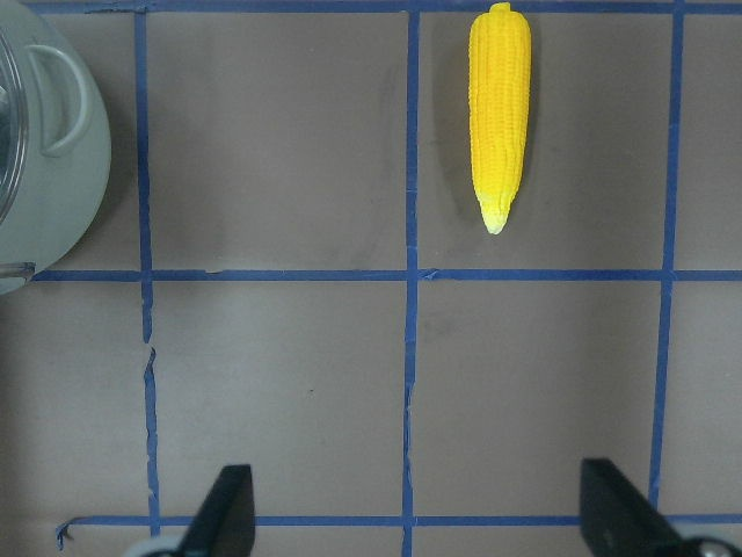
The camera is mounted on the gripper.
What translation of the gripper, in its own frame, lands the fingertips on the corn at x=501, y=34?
It's 0.088 meters to the right, 0.226 meters up and 0.299 meters forward in the gripper's frame.
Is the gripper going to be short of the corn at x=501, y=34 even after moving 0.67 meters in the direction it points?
nope
